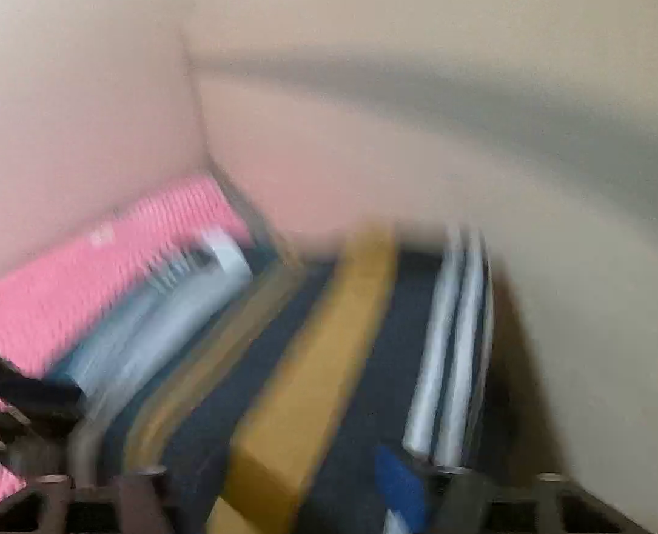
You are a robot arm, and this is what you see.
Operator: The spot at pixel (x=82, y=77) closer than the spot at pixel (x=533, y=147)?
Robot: no
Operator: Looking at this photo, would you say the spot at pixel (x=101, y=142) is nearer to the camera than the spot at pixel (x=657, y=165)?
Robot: no
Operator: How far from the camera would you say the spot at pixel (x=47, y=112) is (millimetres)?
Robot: 1089
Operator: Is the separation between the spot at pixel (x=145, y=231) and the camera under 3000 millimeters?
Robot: yes
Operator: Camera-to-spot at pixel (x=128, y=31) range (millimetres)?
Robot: 1090
